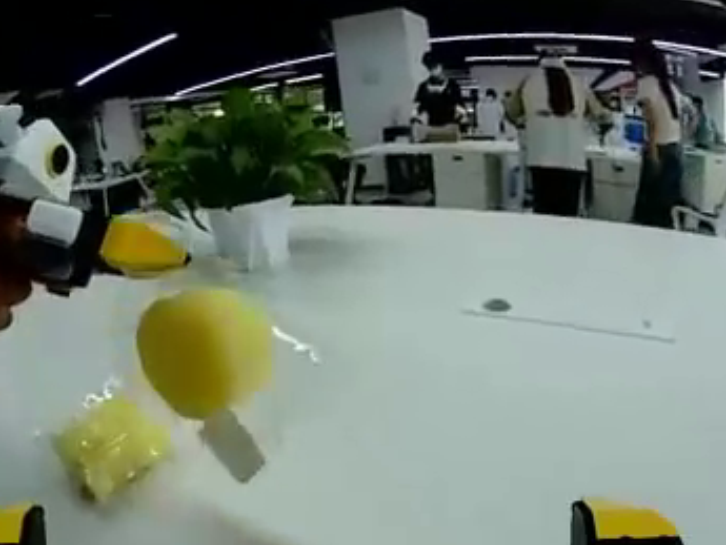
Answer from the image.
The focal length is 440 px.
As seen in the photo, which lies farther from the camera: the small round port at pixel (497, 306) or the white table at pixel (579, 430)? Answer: the small round port
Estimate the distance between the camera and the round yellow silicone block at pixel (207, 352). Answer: Somewhere near 22.4 cm.
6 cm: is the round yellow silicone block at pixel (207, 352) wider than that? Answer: Yes
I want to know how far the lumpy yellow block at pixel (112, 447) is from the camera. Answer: Somewhere near 32.8 cm.
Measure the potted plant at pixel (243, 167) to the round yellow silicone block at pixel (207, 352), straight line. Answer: It's about 52.7 cm.
